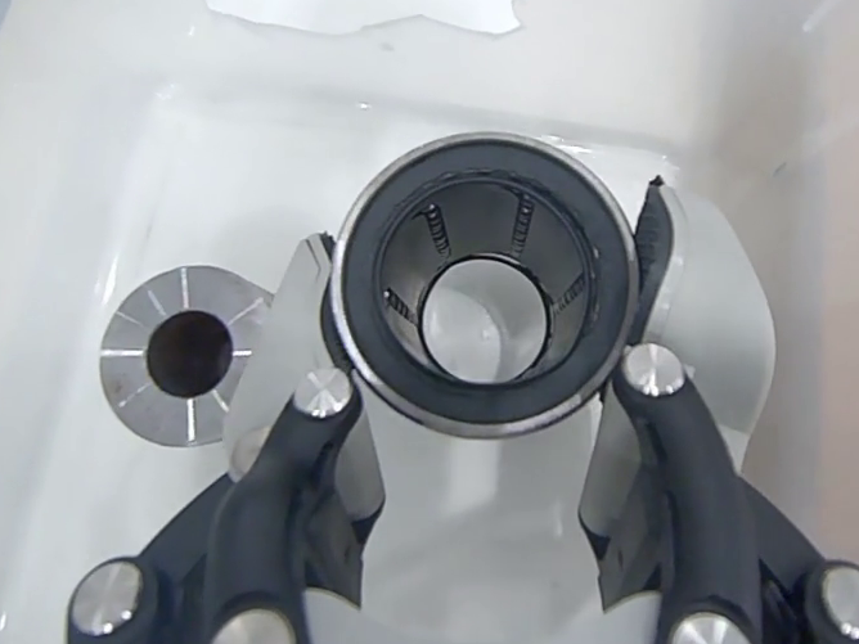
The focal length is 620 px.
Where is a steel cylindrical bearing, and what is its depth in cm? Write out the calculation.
Pixel: (358, 283)
Opposite edges: (332, 286), (637, 286)
Apparent size = 637 - 332 = 305 px
Actual size ≈ 5.1 cm
Depth = focal length · actual size / apparent size = 620 · 5.1 / 305 = 10.4 cm
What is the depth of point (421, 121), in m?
0.20
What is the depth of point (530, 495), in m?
0.17
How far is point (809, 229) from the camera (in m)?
0.12
